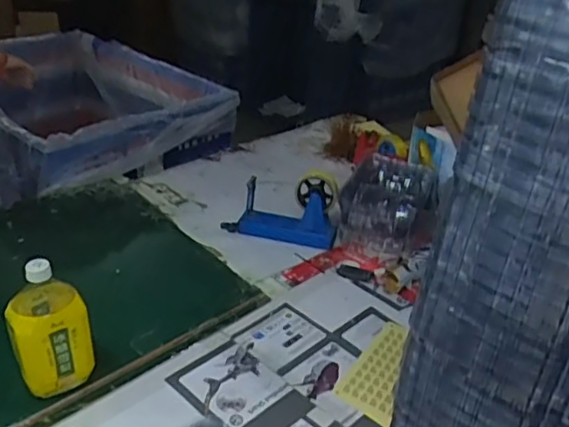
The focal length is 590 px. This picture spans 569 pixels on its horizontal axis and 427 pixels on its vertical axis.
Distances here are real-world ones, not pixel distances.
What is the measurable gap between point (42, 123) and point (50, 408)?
1.342 m

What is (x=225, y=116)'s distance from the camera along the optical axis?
1.585m

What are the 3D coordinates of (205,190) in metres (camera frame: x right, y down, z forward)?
(-0.184, -0.052, 1.361)

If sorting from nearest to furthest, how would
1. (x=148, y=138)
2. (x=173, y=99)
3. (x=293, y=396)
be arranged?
(x=293, y=396), (x=148, y=138), (x=173, y=99)

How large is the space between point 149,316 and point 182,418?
0.739 ft

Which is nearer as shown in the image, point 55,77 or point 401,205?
point 401,205

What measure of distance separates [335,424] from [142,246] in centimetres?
54.8

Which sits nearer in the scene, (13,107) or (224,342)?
(224,342)

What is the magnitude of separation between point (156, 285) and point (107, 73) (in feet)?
3.336

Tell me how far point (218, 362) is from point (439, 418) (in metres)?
0.381

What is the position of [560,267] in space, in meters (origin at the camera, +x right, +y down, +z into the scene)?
(0.240, 0.047, 0.511)

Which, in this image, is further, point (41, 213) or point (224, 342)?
point (41, 213)

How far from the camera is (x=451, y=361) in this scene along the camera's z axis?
618 millimetres

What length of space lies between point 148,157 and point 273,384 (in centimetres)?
78.2

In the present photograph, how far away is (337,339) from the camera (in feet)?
3.193

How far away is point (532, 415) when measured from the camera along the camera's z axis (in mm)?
577

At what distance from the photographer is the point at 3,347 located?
0.870m

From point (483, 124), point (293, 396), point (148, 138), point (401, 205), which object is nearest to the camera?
point (483, 124)

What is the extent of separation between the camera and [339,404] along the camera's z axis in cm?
85.5

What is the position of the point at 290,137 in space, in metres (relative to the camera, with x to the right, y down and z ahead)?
(0.016, -0.215, 1.655)

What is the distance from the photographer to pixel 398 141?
4.851 feet

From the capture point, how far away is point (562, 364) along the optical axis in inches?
21.20

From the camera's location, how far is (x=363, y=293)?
1088 mm
